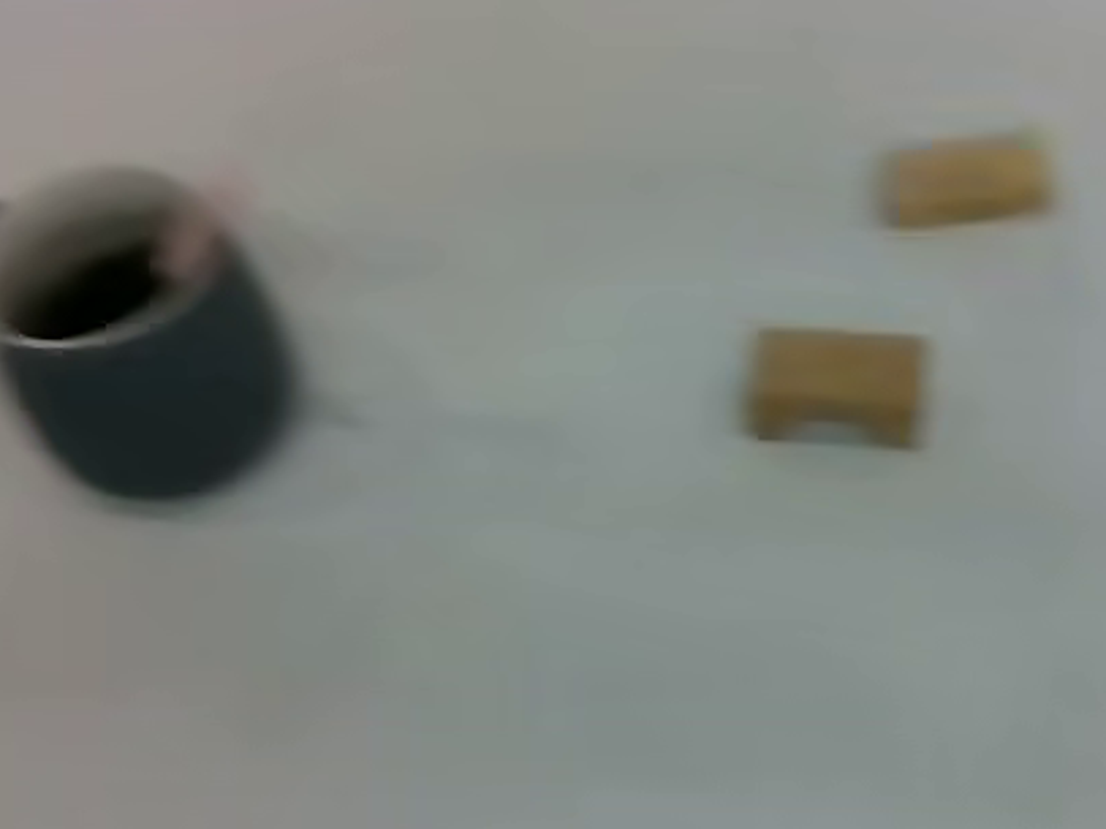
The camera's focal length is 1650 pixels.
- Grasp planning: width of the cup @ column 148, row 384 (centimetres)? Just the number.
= 8.7
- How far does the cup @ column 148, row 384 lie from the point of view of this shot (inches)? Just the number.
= 21.3
